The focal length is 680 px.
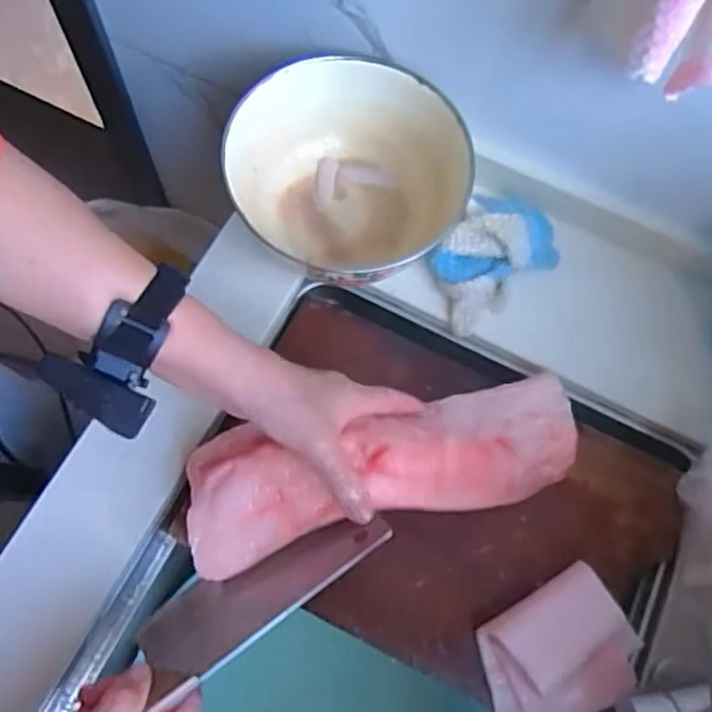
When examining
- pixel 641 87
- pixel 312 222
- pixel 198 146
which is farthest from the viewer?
pixel 198 146

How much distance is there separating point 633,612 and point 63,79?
1.916 m

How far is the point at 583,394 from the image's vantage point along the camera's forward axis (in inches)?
23.43

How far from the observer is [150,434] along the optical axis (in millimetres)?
527

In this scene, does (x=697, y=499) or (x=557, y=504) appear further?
(x=557, y=504)

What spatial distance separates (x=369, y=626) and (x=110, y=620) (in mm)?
203

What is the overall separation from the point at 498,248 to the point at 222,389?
0.282m

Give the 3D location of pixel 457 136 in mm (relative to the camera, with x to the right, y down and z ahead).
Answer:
(88, -190, 589)

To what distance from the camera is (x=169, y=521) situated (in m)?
0.552

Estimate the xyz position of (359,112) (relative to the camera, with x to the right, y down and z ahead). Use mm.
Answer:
(3, -214, 597)

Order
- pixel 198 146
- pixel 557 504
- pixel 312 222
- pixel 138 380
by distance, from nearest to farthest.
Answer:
pixel 138 380 < pixel 557 504 < pixel 312 222 < pixel 198 146

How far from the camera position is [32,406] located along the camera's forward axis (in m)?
0.773

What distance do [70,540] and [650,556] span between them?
46.2 cm

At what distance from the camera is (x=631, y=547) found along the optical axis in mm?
556

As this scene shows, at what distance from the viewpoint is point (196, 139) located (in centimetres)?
85.5

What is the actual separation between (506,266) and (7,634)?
48.7 centimetres

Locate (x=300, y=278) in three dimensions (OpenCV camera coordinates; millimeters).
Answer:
(-50, -69, 605)

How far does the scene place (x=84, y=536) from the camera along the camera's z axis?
522 mm

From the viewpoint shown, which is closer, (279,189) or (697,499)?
(697,499)

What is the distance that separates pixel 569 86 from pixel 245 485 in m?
0.393

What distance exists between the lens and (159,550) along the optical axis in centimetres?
56.0

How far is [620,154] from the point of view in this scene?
0.571m
